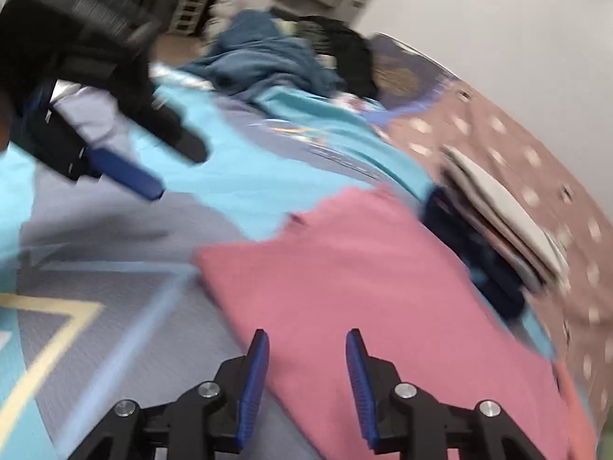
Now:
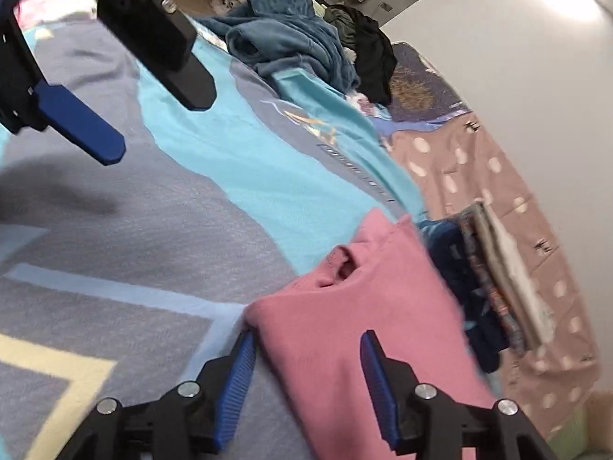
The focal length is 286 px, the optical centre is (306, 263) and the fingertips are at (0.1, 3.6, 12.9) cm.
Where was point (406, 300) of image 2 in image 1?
[389, 261]
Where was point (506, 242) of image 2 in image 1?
[487, 182]
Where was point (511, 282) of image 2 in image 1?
[503, 219]
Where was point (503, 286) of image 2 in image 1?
[498, 226]
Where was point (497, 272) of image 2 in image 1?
[486, 213]
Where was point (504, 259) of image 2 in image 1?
[489, 199]
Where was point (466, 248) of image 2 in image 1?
[450, 200]
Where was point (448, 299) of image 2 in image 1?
[444, 252]
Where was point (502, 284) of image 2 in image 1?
[495, 224]
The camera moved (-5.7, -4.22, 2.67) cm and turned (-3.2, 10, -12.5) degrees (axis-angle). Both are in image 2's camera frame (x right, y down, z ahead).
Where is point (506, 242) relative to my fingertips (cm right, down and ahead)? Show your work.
In image 1: (487, 182)
Lens distortion: too large to triangulate
Estimated depth ≈ 26.1 cm
Right of the camera ≈ 22.3 cm
Down from the camera ≈ -2.4 cm
From the fingertips = (right, down, depth) − fingertips = (22.3, -2.4, 26.1) − (0.1, 3.6, 12.9) = (22.2, -6.0, 13.2) cm
Between the fingers? no
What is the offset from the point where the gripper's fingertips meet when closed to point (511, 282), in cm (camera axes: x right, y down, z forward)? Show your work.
In image 1: (503, 219)
Lens distortion: too large to triangulate
Estimated depth ≈ 26.5 cm
Right of the camera ≈ 23.5 cm
Down from the camera ≈ 2.2 cm
From the fingertips = (right, down, depth) − fingertips = (23.5, 2.2, 26.5) − (0.1, 3.6, 12.9) = (23.4, -1.4, 13.6) cm
Between the fingers? no
